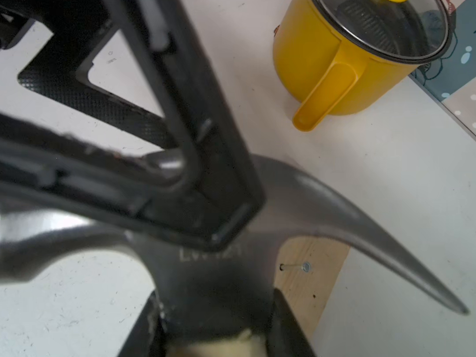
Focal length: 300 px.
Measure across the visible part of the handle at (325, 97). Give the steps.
Real span ~ 8.7 cm
Opposite edges: (305, 131), (350, 59)
Apparent span = sqrt((350 - 305)**2 + (131 - 59)**2) = 85 px
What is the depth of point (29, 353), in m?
0.230
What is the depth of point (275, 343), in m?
0.073
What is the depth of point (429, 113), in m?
0.436
